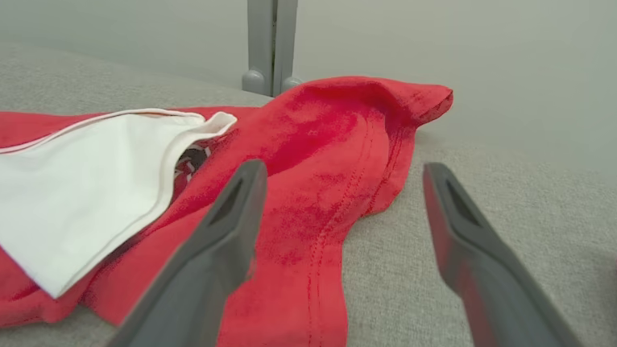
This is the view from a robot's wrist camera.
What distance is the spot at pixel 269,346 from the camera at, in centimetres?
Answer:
~17.7 cm
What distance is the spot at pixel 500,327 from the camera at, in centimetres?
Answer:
~6.6 cm
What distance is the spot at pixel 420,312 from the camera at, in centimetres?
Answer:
~20.9 cm
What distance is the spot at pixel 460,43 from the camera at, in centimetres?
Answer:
~56.1 cm
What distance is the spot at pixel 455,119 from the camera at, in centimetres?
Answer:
~64.3 cm
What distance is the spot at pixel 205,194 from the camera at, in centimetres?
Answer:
~21.3 cm
